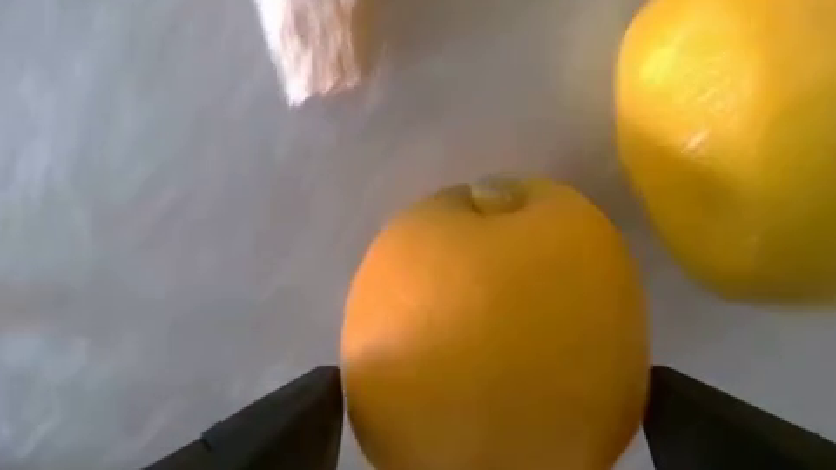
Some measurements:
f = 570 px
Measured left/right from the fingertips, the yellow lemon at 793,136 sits 0.035 m to the right.
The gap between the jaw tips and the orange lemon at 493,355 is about 0.028 m.
